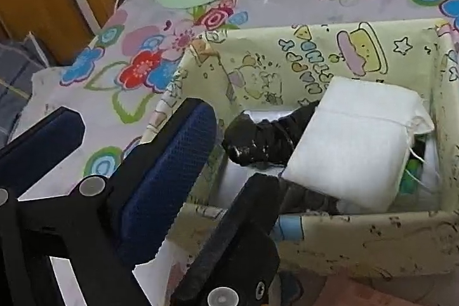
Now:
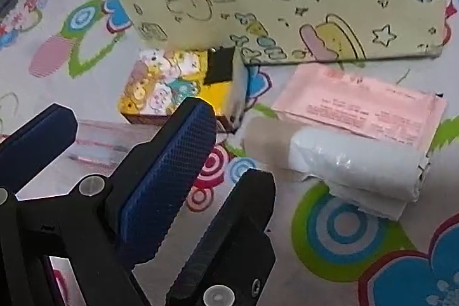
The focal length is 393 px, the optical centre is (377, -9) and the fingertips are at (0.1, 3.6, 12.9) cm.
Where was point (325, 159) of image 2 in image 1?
out of view
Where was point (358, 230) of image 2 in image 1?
out of view
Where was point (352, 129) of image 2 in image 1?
out of view
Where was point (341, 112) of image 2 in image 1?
out of view
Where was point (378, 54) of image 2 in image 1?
[404, 275]
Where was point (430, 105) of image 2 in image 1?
out of view
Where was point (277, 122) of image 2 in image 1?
out of view
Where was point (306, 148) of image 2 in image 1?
out of view
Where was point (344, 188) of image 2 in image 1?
out of view
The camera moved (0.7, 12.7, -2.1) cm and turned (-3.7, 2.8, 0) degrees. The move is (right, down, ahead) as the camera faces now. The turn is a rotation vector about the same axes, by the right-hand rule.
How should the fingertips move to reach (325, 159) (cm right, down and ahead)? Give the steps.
Match in image 1: out of view, so can't triangulate
Depth by eye ~ 16.5 cm
Right of the camera ~ -2.3 cm
Down from the camera ~ 7.6 cm
Offset = (right, down, depth) - fingertips = (-2.3, 7.6, 16.5) - (0.1, 3.6, 12.9) = (-2.4, 4.0, 3.6) cm
Would the fingertips close on that exact spot? no
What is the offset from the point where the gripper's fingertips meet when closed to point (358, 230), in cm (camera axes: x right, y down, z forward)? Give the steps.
Match in image 1: out of view, so can't triangulate
Depth by eye ~ 15.4 cm
Right of the camera ~ -0.9 cm
Down from the camera ~ 10.8 cm
Offset = (right, down, depth) - fingertips = (-0.9, 10.8, 15.4) - (0.1, 3.6, 12.9) = (-1.0, 7.2, 2.5) cm
Would the fingertips close on that exact spot? no
